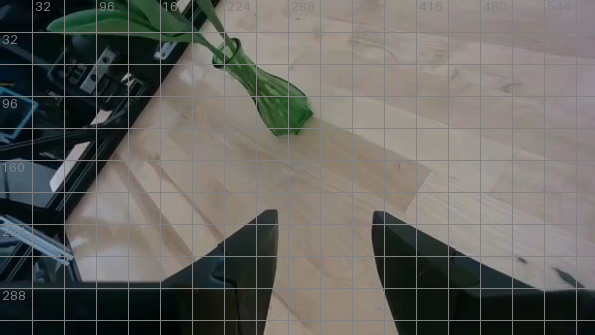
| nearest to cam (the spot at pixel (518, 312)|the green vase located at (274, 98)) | The spot at pixel (518, 312). |
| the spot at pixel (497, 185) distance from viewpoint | 0.25 m. |
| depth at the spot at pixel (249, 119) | 0.44 m. |
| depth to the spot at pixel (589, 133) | 0.23 m. |
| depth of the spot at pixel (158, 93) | 0.61 m. |
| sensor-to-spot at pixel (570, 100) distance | 0.24 m. |
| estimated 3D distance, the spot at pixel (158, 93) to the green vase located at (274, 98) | 0.39 m. |
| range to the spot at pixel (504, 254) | 0.23 m. |
